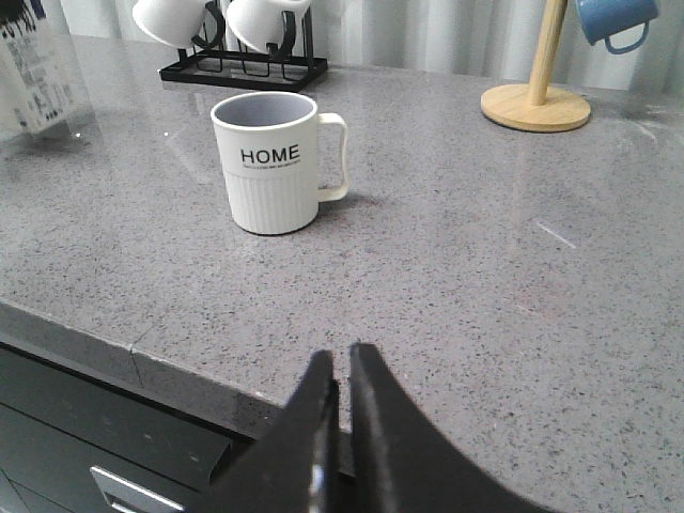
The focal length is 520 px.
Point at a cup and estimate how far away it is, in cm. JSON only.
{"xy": [267, 128], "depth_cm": 35.1}
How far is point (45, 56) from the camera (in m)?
0.565
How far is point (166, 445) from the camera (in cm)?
41.2
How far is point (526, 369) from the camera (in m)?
0.293
